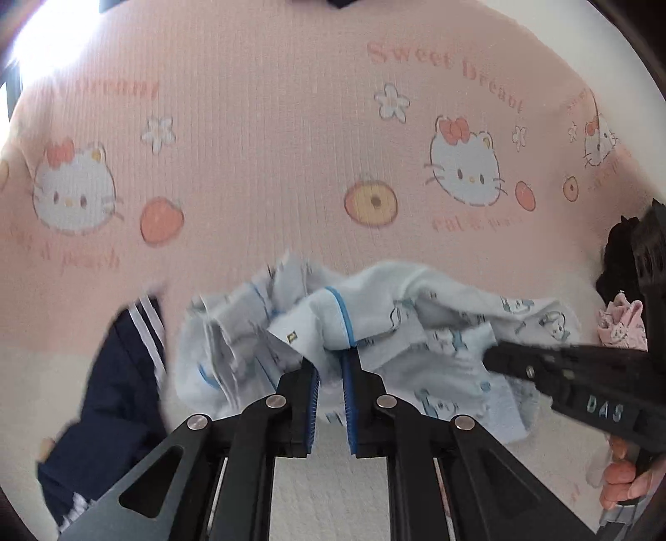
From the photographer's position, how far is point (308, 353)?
0.103 meters

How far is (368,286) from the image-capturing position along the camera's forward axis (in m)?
0.121

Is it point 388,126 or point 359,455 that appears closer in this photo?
point 359,455

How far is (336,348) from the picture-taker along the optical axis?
0.109 metres

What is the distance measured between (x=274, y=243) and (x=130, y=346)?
0.589 feet

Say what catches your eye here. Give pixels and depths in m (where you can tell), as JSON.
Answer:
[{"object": "small pink garment", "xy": [622, 329]}, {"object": "light blue garment", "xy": [437, 300], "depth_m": 0.121}]

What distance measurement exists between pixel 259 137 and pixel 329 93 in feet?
0.331

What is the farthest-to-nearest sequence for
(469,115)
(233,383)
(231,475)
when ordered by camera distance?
1. (469,115)
2. (233,383)
3. (231,475)

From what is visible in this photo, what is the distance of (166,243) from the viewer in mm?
263

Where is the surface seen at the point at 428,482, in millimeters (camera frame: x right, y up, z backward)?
(23, -45, -43)

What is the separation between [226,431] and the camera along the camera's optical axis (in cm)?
6.5

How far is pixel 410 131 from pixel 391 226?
0.137 meters

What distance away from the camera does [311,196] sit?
0.280 m

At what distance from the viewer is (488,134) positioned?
12.32 inches

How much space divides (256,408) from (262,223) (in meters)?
0.237

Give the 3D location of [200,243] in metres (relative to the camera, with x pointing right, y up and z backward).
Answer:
(-0.147, 0.048, -0.266)

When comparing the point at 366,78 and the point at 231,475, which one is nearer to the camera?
the point at 231,475

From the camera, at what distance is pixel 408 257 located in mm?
268
